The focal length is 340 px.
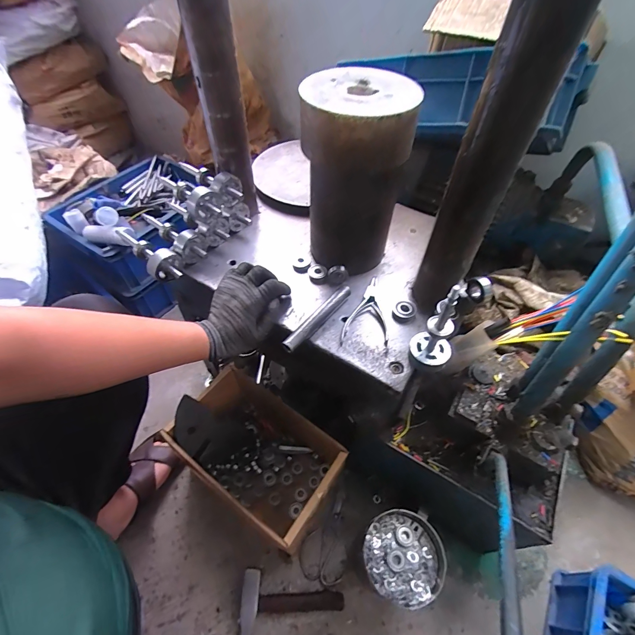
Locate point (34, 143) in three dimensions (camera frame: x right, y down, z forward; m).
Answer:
(-1.070, -0.659, 1.293)

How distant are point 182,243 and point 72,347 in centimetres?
25.9

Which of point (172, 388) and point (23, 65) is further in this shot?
point (23, 65)

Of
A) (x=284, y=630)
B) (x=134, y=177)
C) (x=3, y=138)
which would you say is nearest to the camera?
(x=284, y=630)

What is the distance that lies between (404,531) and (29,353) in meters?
0.586

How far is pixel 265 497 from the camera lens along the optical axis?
736mm

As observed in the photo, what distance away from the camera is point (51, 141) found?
1.282 m

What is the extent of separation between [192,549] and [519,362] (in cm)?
74.7

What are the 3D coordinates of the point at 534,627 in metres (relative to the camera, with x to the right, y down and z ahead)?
(0.415, 0.593, 0.655)

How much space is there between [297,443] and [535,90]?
0.734 meters

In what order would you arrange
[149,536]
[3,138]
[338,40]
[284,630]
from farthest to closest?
[338,40] > [3,138] > [149,536] > [284,630]

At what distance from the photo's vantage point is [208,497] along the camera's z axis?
76.9cm

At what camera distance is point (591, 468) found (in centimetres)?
79.5

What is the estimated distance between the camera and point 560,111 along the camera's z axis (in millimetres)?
547

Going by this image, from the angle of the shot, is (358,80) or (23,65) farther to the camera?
(23,65)

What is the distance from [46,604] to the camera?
0.268 metres

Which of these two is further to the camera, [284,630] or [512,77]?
[284,630]

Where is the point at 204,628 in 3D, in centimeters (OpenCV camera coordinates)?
(-21.1, 58.0, 63.7)

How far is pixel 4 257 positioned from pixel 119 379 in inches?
20.51

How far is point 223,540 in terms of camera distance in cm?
72.0

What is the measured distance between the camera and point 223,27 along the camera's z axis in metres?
0.451

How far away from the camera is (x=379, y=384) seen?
463 mm

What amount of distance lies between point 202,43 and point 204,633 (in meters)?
0.971
